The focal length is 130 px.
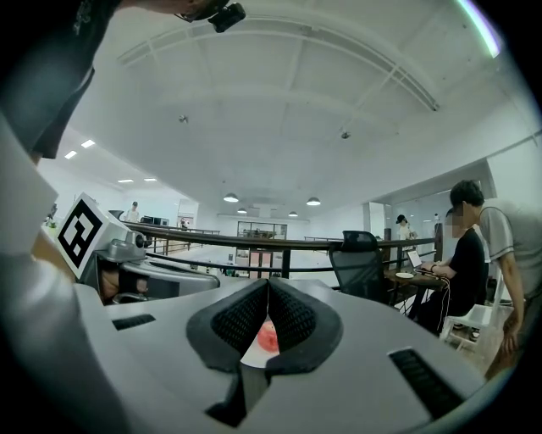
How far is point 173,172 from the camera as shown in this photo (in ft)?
10.429

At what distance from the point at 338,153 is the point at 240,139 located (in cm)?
281.8

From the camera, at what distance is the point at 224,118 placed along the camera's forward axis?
2.424m

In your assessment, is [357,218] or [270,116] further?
[357,218]

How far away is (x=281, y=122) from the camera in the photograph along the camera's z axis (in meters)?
2.541

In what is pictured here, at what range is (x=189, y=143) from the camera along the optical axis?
3056mm

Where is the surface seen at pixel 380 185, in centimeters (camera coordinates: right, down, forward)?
(277.7, -74.2, 261.1)

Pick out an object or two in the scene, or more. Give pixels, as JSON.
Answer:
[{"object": "plate", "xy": [252, 356]}, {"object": "apple", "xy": [268, 337]}]

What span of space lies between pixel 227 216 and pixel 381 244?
20.215 ft

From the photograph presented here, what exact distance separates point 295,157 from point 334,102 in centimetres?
200.7

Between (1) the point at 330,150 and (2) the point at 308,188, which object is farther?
(2) the point at 308,188

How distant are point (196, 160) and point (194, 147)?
56.5cm

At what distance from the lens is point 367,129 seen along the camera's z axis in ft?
7.334

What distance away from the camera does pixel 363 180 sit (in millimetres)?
3163

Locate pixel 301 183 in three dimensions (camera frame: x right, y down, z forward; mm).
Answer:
(1300, -1330, 5318)

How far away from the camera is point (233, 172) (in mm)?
4738

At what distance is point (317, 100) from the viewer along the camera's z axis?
6.146 feet

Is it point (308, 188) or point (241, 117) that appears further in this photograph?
point (308, 188)
